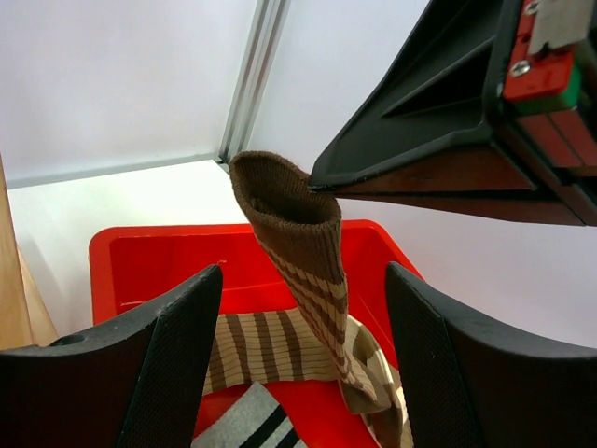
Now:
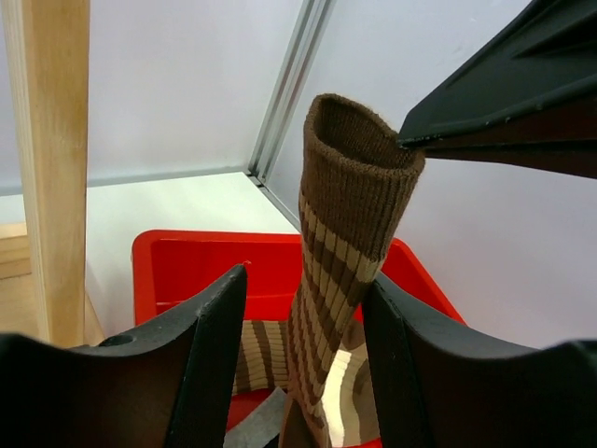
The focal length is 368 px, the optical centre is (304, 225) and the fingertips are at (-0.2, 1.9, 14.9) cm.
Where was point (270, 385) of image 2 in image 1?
[246, 380]
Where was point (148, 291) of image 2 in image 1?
[108, 291]
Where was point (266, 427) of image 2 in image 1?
[244, 423]
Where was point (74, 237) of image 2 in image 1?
[3, 247]
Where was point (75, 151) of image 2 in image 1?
out of view
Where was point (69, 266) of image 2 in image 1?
[2, 278]
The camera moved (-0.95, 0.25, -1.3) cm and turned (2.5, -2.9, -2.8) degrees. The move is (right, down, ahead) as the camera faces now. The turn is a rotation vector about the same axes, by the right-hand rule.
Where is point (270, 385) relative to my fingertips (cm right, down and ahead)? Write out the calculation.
Match in image 1: (246, 380)
Lens distortion: small
With the camera's turn undone = (246, 380) rotated by (-2.5, 2.9, 2.8) degrees = (256, 395)
Disparity in x = 256 - 270 = -14 px
Pixels from centre = 256 - 304 = -48 px
Depth = (focal length * move right - pixels from centre * move ahead) / disparity = (368 * (-0.95) - (-48) * (-1.3)) / (-14) = (-349.6 - 62.4) / (-14) = -412 / (-14) = 29.4 cm
Right of the camera = (x - centre x) * depth / focal length = (270 - 304) * 29.4 / 368 = -2.7 cm
Down from the camera = (y - centre y) * depth / focal length = (385 - 225) * 29.4 / 368 = 12.8 cm
From the fingertips = (right, down, depth) - fingertips = (-2.7, 12.8, 29.4) - (-0.2, 1.9, 14.9) = (-2.5, 10.9, 14.5) cm
Between the fingers? no
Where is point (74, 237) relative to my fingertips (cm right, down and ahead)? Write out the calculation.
Match in image 1: (3, 247)
Lens distortion: small
With the camera's turn undone = (3, 247) rotated by (-2.5, 2.9, 2.8) degrees = (31, 248)
Disparity in x = 31 - 74 = -43 px
Pixels from centre = 31 - 304 = -273 px
Depth = (focal length * move right - pixels from centre * move ahead) / disparity = (368 * (-0.95) - (-273) * (-1.3)) / (-43) = (-349.6 - 354.9) / (-43) = -704.5 / (-43) = 16.4 cm
Right of the camera: about -10.4 cm
Down from the camera: about 0.5 cm
From the fingertips = (right, down, depth) - fingertips = (-10.4, 0.5, 16.4) - (-0.2, 1.9, 14.9) = (-10.2, -1.4, 1.5) cm
Between the fingers? no
